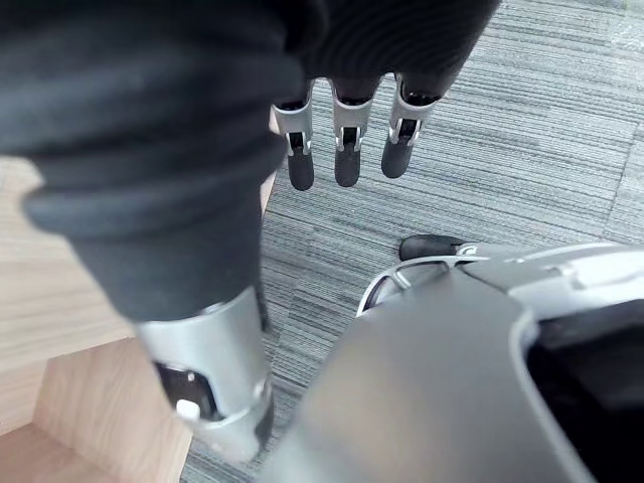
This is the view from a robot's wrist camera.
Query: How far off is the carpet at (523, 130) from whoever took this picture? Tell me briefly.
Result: From the lens, the carpet at (523, 130) is about 0.525 m away.
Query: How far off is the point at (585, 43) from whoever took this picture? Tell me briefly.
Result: From the lens, the point at (585, 43) is about 0.503 m away.
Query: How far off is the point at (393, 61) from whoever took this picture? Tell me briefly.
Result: From the lens, the point at (393, 61) is about 0.070 m away.
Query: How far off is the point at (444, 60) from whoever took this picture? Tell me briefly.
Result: From the lens, the point at (444, 60) is about 0.075 m away.
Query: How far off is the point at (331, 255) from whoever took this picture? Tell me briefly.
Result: From the lens, the point at (331, 255) is about 0.600 m away.
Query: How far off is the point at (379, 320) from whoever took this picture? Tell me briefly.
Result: From the lens, the point at (379, 320) is about 0.127 m away.
